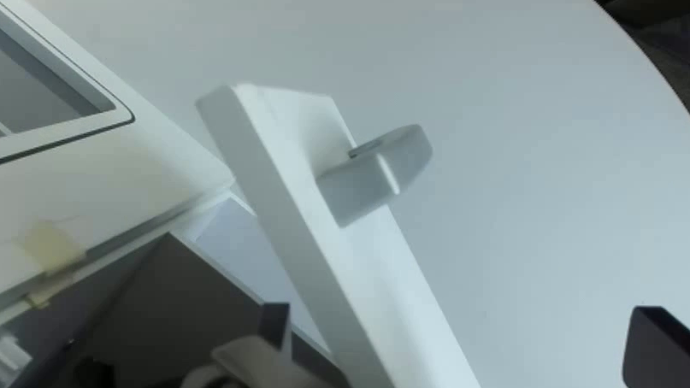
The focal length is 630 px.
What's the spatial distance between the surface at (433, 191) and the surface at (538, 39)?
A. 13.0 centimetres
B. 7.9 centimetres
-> A
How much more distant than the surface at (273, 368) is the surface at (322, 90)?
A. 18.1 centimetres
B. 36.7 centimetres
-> B
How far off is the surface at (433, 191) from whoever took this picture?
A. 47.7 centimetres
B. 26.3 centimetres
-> A
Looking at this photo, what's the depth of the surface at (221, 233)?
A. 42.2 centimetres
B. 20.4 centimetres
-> A
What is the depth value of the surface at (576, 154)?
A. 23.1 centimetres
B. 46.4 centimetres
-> B
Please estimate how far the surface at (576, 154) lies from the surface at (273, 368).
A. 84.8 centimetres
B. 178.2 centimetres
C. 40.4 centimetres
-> C
